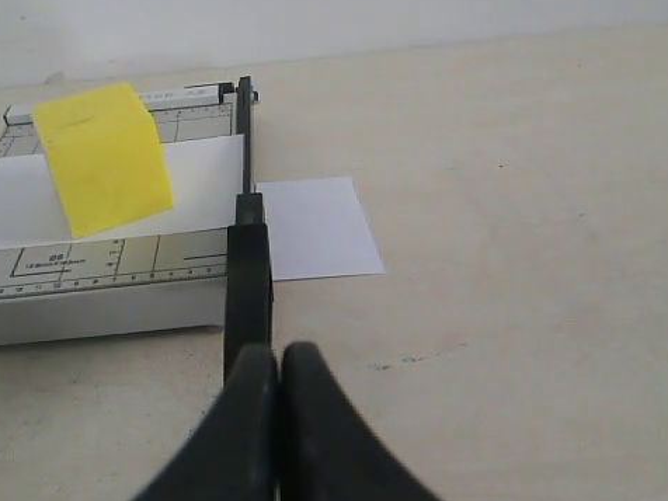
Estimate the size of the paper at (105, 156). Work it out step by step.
Actual size ≈ 8.2 cm
Edges: (85, 91), (126, 222)
Size in the image = √((126 − 85)² + (222 − 91)²) = 137 px
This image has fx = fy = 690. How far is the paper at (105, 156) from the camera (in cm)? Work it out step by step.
Distance = focal length × actual size / size in the image = 690 × 8.2 / 137 = 41.3 cm
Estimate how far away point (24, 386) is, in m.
0.362
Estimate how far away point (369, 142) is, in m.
0.531
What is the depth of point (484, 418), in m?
0.319
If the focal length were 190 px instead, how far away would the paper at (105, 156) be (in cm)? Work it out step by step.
Distance = focal length × actual size / size in the image = 190 × 8.2 / 137 = 11.4 cm
